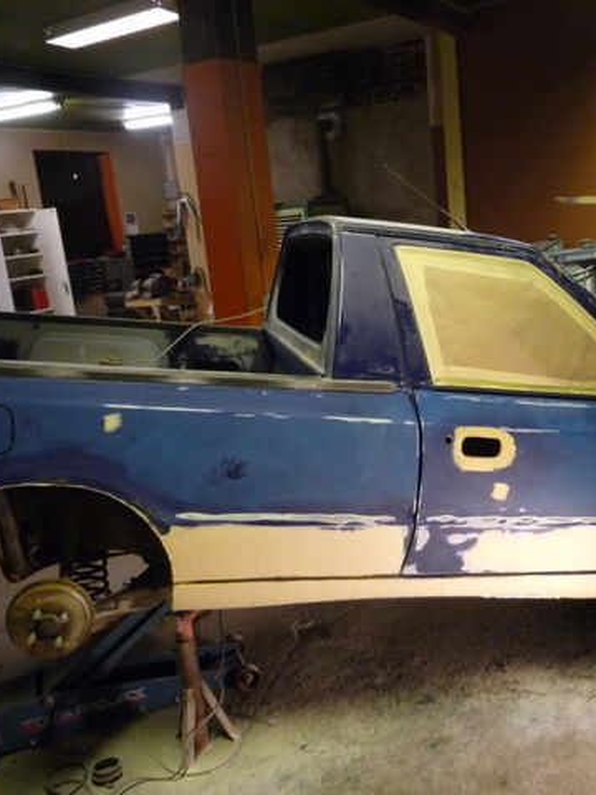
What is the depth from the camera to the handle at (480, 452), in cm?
233.7
